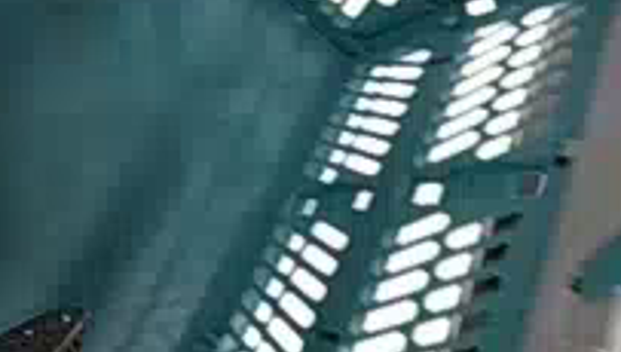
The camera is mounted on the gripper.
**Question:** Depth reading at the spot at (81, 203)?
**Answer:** The camera is 34.3 cm from the spot at (81, 203).

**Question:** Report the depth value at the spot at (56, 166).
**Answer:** 33.8 cm from the camera.

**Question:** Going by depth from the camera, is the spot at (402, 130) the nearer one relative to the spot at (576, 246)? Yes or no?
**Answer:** no

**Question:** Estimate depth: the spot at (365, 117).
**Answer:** It's 39.9 cm away.

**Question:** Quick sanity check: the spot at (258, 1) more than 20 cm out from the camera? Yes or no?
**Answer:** yes

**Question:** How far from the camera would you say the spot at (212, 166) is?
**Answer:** 38.8 cm or so.

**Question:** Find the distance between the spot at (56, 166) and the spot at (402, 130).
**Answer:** They're about 17.7 cm apart.

